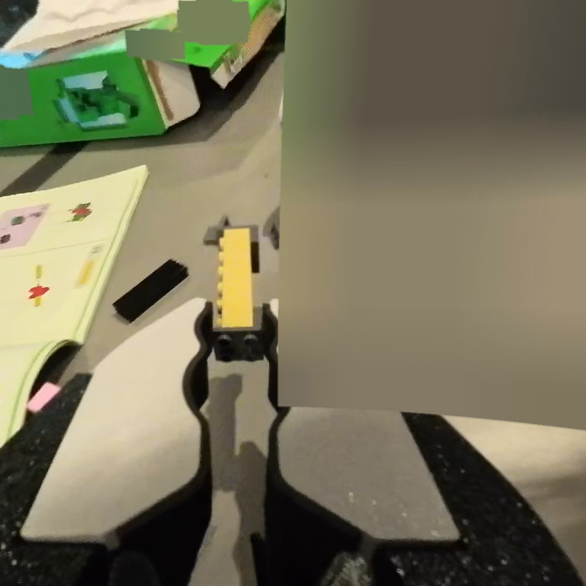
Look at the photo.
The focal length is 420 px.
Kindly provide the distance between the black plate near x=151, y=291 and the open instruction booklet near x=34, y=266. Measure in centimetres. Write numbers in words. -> Twelve centimetres.
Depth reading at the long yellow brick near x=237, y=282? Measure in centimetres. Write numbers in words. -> Fourteen centimetres.
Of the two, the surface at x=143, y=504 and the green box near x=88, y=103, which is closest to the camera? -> The surface at x=143, y=504.
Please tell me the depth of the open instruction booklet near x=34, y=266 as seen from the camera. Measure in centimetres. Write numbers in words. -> Thirty centimetres.
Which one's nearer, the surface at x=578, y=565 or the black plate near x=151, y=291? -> The surface at x=578, y=565.
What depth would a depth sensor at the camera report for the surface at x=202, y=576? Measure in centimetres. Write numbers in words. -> Fourteen centimetres.
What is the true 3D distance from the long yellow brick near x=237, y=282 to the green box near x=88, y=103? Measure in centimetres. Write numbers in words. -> Thirty-eight centimetres.
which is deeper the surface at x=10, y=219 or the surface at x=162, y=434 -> The surface at x=10, y=219.
